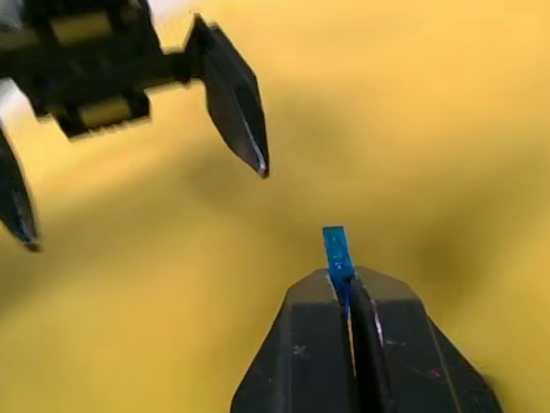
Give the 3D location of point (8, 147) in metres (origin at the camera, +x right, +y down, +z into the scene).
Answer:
(-0.084, -0.019, 0.166)

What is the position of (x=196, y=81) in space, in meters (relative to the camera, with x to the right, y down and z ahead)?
(-0.032, -0.051, 0.216)

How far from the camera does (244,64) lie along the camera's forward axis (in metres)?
0.19

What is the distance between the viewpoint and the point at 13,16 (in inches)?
7.11

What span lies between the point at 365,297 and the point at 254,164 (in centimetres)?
11.0

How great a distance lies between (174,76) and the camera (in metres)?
0.21

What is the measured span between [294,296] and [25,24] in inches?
6.00

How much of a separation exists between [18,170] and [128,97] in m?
0.06

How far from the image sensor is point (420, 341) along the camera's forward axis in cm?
6.7

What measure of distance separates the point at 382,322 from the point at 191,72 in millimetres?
165

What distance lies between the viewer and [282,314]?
0.07 metres

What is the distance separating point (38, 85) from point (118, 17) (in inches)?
1.48

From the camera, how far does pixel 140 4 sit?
0.623ft

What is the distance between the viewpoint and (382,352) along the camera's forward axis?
0.07 meters

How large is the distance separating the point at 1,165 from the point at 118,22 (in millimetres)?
67

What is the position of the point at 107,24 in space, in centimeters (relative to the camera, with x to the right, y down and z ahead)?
(-5.9, -6.5, 18.8)

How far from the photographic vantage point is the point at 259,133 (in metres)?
0.18

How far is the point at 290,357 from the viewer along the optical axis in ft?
0.21
